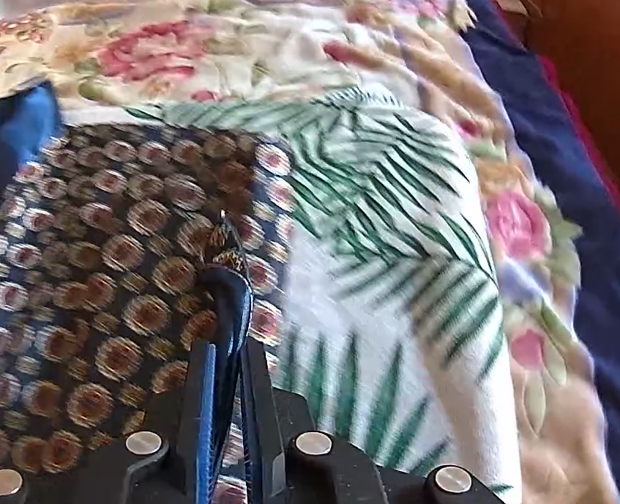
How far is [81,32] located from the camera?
3.092ft

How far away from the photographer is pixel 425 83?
77.8cm

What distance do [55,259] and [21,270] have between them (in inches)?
0.86

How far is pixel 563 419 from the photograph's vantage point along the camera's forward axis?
419 mm

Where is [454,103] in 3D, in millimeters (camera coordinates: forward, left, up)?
(742, -259, 252)

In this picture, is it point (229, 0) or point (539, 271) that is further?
point (229, 0)

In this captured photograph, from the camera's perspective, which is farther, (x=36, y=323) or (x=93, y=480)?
(x=36, y=323)

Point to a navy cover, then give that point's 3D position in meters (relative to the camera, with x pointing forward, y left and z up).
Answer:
(588,210), at (0.593, -0.424, 0.057)

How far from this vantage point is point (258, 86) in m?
0.767

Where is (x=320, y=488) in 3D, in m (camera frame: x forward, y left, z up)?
(0.072, -0.003, -0.041)

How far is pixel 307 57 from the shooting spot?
830mm

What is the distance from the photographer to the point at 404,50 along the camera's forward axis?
0.846m

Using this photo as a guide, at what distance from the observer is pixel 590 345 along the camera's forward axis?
1.543 feet

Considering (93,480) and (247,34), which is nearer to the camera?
(93,480)

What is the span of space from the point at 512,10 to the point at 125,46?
150.6 cm

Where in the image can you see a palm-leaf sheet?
(375, 210)

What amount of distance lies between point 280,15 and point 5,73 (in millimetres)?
655

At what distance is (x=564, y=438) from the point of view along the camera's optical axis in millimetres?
406

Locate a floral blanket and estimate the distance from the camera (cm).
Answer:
(229,50), 85.6 cm

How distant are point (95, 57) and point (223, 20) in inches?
11.85
